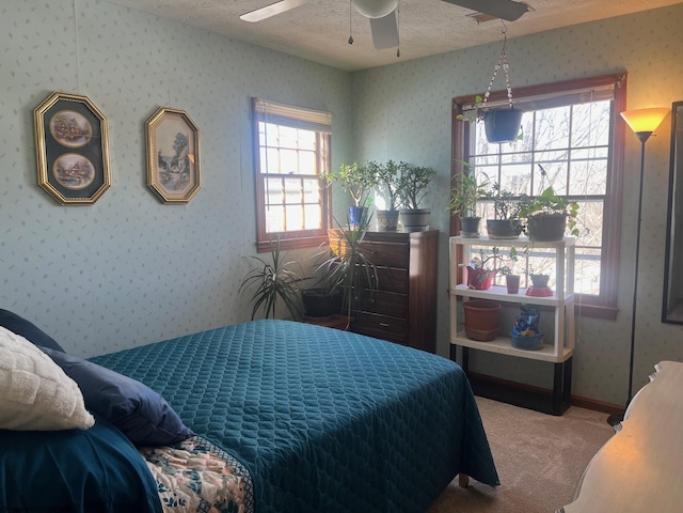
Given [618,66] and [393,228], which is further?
[393,228]

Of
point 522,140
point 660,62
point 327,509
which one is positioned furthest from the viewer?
point 522,140

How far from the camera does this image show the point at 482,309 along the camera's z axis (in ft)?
11.9

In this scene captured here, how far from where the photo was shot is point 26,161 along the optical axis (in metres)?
2.68

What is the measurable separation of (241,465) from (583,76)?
322 cm

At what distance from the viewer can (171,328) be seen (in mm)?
3396

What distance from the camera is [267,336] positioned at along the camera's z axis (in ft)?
9.05

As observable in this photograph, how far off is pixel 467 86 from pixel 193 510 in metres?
3.48

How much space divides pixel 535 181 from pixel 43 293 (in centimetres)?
327

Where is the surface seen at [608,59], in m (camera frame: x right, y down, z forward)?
(1.72, -1.27, 3.23)

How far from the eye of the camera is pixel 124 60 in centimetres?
304

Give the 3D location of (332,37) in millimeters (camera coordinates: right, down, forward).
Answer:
(-65, -1564, 3598)

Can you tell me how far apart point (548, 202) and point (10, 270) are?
3.14 metres

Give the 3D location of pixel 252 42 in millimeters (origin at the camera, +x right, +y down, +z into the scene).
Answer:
(-658, -1580, 3707)

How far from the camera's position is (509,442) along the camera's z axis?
2.96m

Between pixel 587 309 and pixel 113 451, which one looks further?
pixel 587 309

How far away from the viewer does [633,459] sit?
1.16 meters

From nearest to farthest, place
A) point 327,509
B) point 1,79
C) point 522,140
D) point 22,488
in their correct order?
point 22,488 < point 327,509 < point 1,79 < point 522,140

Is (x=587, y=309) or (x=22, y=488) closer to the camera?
(x=22, y=488)

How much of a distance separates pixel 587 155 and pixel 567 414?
1.75 m

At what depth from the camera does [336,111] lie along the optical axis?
4.49 metres

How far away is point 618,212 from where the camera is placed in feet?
10.7

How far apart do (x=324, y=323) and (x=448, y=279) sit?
1.06 metres
